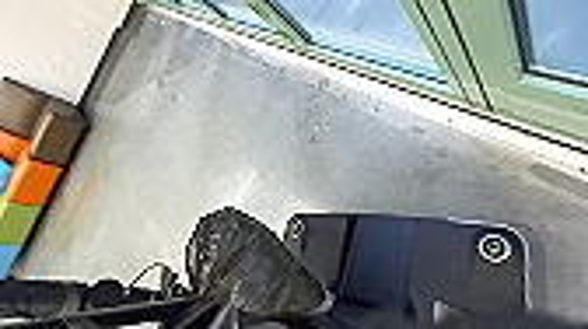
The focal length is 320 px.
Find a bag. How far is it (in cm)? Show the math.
Pixel: (250, 264)
Opposite edges: (189, 239), (320, 304)
Size in the image = sqrt((320 - 189)**2 + (304 - 239)**2) = 146 px
Actual size ~ 32.1 cm
Depth = focal length * actual size / size in the image = 320 * 32.1 / 146 = 70.4 cm
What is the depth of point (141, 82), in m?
2.721
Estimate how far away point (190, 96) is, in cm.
210.6
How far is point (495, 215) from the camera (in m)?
0.843
